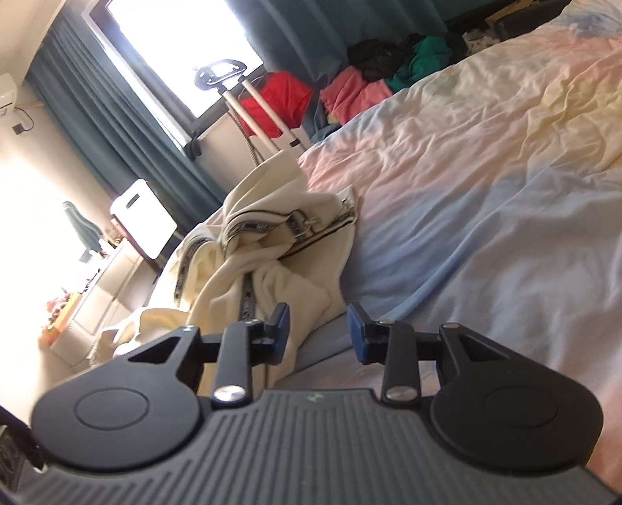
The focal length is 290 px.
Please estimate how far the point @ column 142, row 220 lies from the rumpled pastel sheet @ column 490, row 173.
1473 mm

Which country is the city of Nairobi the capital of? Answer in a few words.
Kenya

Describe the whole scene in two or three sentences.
A bedroom is seen at a tilt from behind a dark gripper, with a bed covered in a wrinkled pastel sheet. A cream garment with dark patterned trim lies bunched up on the bed. Behind it are a window with blue-green curtains, a pile of colourful clothes and some white furniture.

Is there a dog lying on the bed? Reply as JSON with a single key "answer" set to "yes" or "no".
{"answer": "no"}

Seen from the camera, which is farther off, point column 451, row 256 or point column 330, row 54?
point column 330, row 54

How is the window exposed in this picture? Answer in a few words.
Overexposed, nearly pure white

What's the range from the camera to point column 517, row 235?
206 mm

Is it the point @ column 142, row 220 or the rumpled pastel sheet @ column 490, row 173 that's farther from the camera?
the point @ column 142, row 220

